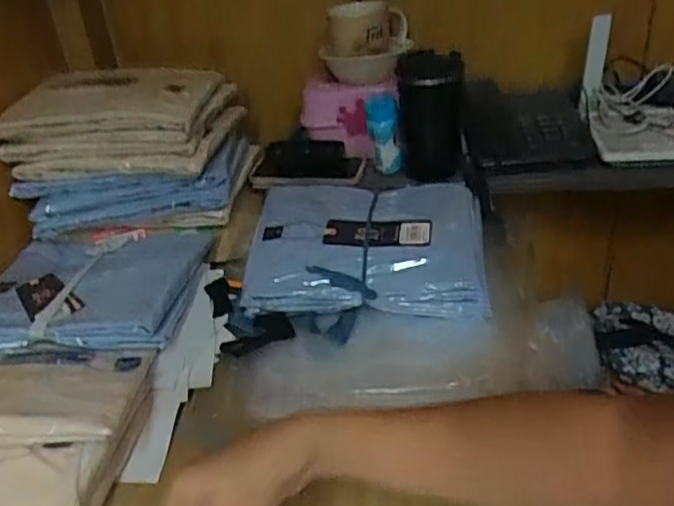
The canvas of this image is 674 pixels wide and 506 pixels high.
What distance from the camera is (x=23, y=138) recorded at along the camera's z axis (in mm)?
738

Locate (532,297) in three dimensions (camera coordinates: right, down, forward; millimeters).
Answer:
(327, 74, 1044)

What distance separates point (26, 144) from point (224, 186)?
252 millimetres

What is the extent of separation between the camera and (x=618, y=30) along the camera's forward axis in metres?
0.852

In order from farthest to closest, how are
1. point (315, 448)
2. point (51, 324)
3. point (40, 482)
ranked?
point (51, 324)
point (40, 482)
point (315, 448)

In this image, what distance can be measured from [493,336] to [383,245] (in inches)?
5.85

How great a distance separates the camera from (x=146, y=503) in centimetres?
51.0

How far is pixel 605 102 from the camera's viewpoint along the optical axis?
0.859m

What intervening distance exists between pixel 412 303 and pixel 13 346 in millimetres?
416

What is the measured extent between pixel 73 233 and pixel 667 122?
0.799 metres

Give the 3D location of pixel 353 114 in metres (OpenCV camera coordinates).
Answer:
(0.024, -0.198, 0.872)

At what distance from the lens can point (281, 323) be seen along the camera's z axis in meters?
0.659

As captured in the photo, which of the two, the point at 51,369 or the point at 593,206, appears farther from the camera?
the point at 593,206

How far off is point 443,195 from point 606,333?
502mm

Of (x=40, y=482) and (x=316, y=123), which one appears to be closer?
(x=40, y=482)

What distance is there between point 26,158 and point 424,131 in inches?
21.83

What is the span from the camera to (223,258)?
0.795m

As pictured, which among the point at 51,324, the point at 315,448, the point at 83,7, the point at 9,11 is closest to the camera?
the point at 315,448

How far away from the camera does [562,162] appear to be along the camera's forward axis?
0.817m

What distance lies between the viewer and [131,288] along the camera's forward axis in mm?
656

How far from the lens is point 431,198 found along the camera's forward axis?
739 mm

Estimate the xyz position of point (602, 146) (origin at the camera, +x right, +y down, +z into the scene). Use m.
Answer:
(0.339, -0.135, 0.798)

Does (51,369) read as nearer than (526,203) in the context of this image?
Yes
